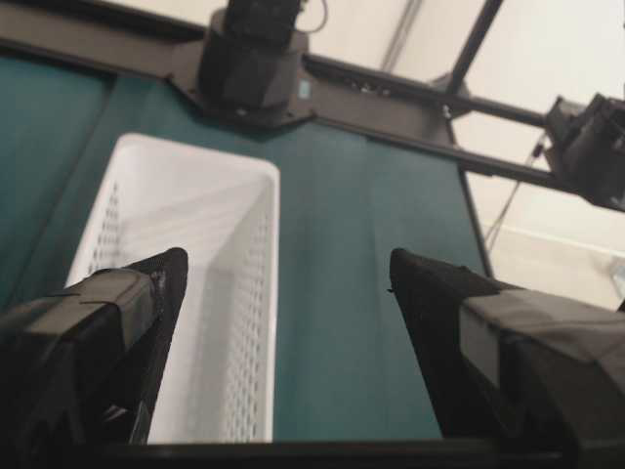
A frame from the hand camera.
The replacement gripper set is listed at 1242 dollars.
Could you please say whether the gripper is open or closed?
The gripper is open, with a clear gap between its fingers.
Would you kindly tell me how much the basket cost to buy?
I'm sorry, but I can't tell the basket's price from the photo.
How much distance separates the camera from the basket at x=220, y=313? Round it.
In this image, the depth of the basket at x=220, y=313 is roughly 0.6 m.
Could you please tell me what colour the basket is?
It is white.
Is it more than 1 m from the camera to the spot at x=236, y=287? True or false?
False
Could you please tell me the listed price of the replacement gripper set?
1242 dollars.
